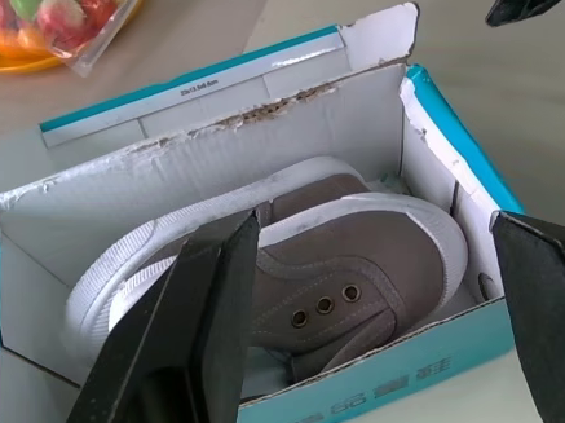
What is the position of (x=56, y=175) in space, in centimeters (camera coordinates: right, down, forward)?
(-9.8, -1.6, 23.2)

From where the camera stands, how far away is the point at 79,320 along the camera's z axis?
214mm

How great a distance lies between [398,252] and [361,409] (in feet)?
0.22

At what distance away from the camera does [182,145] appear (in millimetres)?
234

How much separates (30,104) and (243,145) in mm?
251

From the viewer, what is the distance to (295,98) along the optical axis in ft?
0.77

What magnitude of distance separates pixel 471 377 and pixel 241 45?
0.957 feet

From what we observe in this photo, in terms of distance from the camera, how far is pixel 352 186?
0.792 ft

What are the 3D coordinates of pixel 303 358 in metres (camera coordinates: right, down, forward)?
(0.009, 0.062, 0.213)

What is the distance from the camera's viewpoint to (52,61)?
0.41 m

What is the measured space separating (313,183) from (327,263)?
0.05 meters

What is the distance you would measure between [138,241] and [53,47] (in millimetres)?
250

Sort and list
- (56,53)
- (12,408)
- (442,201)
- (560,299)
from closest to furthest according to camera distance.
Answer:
(560,299) → (12,408) → (442,201) → (56,53)

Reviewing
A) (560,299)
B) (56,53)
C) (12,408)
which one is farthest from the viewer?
(56,53)

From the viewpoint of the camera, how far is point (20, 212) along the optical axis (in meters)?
0.23

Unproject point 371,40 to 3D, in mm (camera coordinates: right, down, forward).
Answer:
(49, -93, 271)

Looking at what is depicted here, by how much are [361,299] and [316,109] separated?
0.301 ft

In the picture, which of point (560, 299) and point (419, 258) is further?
point (419, 258)

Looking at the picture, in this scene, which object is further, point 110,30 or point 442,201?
point 110,30

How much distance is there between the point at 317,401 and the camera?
0.594 ft

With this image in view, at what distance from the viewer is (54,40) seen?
394mm

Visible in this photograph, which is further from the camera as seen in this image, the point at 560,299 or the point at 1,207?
the point at 1,207

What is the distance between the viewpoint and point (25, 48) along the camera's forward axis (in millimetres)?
408
